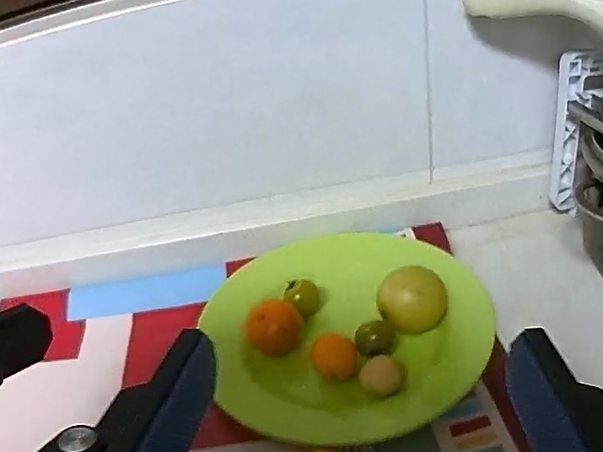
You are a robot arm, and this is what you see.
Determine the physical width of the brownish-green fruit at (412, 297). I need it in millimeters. 48 mm
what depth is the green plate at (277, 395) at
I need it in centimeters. 32.9 cm
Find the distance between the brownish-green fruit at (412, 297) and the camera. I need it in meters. 0.353 m
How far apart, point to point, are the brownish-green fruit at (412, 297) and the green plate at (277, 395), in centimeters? 11.5 cm
